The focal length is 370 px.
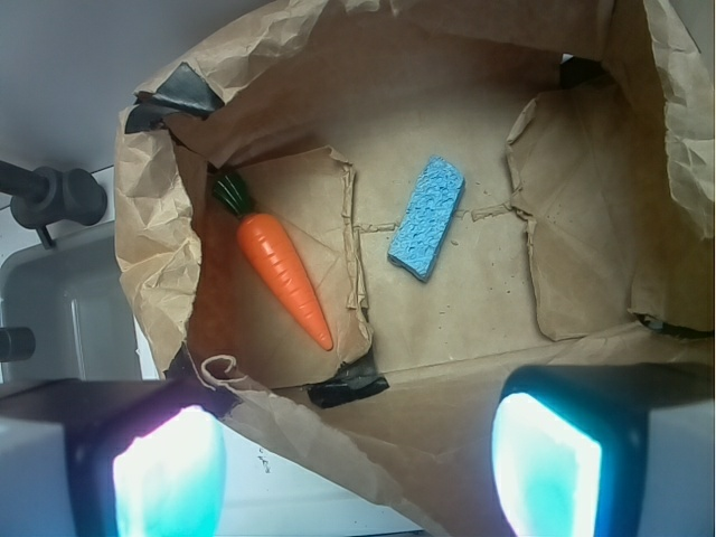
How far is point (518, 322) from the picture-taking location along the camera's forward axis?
217 mm

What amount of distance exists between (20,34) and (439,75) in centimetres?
23.4

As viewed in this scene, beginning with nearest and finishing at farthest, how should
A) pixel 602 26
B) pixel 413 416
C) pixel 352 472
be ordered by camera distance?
pixel 352 472 < pixel 602 26 < pixel 413 416

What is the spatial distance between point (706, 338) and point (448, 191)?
0.139 meters

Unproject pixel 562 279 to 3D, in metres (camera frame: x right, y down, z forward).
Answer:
(0.130, 0.003, 0.211)

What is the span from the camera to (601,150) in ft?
0.683

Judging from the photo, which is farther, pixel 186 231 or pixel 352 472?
pixel 186 231

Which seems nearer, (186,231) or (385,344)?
(186,231)

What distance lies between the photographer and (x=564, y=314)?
20.8 centimetres

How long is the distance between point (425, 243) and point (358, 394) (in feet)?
0.319

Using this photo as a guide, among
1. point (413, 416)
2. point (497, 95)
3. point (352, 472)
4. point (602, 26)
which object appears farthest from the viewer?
point (497, 95)

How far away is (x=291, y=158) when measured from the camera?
0.241 metres

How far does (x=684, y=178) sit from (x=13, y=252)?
0.462 metres

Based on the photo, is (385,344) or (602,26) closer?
(602,26)

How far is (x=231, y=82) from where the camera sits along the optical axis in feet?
0.507

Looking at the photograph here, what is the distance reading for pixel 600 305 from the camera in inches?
8.09

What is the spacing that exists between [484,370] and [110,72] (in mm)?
283

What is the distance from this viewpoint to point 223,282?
0.240 metres

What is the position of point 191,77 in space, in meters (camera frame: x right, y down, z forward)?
(-0.062, -0.082, 0.150)

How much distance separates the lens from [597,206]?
213 mm

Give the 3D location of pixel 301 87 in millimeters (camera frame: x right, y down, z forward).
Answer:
(-23, -111, 217)

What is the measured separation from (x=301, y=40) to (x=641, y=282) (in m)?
0.216

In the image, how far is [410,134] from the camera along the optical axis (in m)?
0.237
